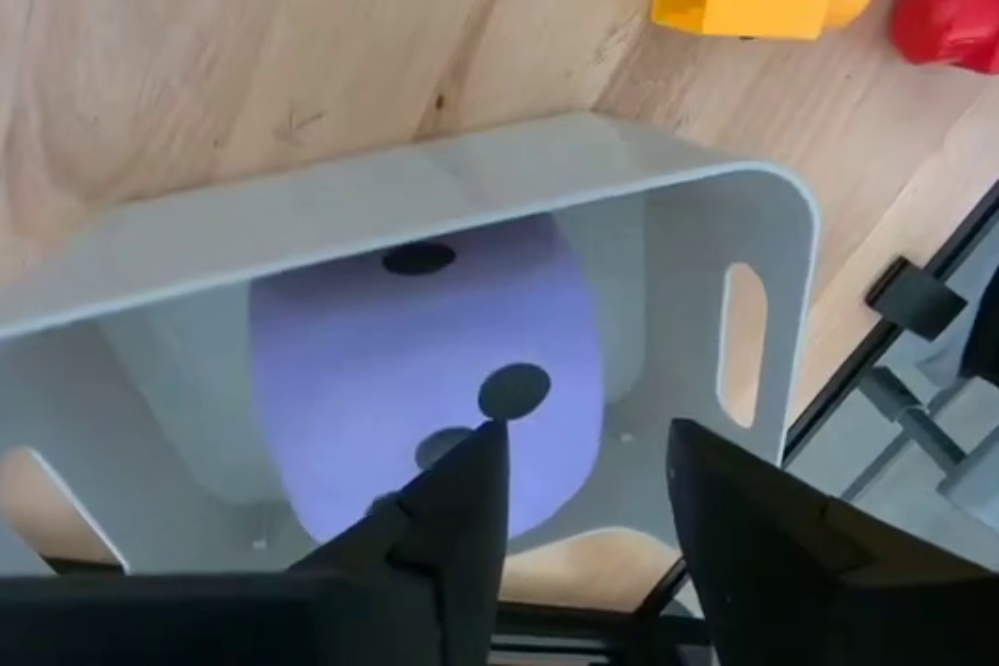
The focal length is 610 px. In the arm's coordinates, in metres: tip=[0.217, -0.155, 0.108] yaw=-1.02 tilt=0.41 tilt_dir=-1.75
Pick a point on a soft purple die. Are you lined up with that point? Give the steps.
Soft purple die: at (420, 337)
Going straight down, the gripper lands at: (529, 340)
Gap right in the image ~ -0.024 m
Gap up in the image ~ 0.003 m
Image right, in the arm's axes = (cos(yaw), sin(yaw)) = (cos(-1.02), sin(-1.02)) = (0.523, -0.852)
Image up, in the arm's axes = (-sin(yaw), cos(yaw)) = (0.852, 0.523)
Move = gap right * image right + gap up * image up = -0.024 * (0.523, -0.852) + 0.003 * (0.852, 0.523) = (-0.010, 0.022) m
Target = tip + move = (0.217, -0.155) + (-0.010, 0.022) = (0.207, -0.133) m
Length of the move = sqrt((-0.010)**2 + 0.022**2) = 0.024 m
Lined up (within 0.02 m)? 0.024 >= 0.02, so no
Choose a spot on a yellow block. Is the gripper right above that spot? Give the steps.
Yellow block: at (783, 19)
Going straight down, the gripper lands at: (529, 340)
Gap right in the image ~ 0.088 m
Gap up in the image ~ 0.054 m
Image right, in the arm's axes = (cos(yaw), sin(yaw)) = (cos(-1.02), sin(-1.02)) = (0.523, -0.852)
Image up, in the arm's axes = (-sin(yaw), cos(yaw)) = (0.852, 0.523)
Move = gap right * image right + gap up * image up = 0.088 * (0.523, -0.852) + 0.054 * (0.852, 0.523) = (0.092, -0.047) m
Target = tip + move = (0.217, -0.155) + (0.092, -0.047) = (0.309, -0.202) m
Length of the move = sqrt(0.092**2 + (-0.047)**2) = 0.103 m
Lined up (within 0.02 m)? 0.103 >= 0.02, so no
